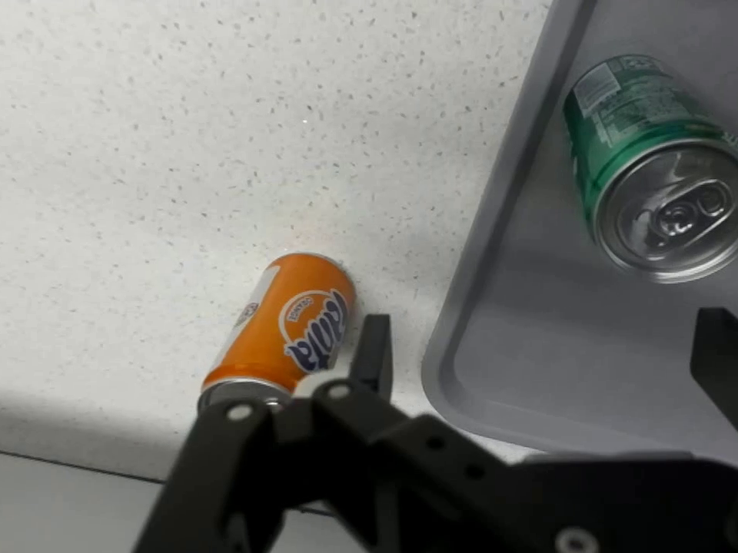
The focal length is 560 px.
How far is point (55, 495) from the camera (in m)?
0.448
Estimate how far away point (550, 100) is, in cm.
26.2
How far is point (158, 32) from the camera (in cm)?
26.6
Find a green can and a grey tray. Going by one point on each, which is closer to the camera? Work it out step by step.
Green can: pixel (669, 181), depth ≈ 17.8 cm
Grey tray: pixel (556, 362), depth ≈ 36.5 cm
Compare the depths: 17.8 < 36.5
Closer to the camera: green can
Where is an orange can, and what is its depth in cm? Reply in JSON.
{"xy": [290, 327], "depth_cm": 27.7}
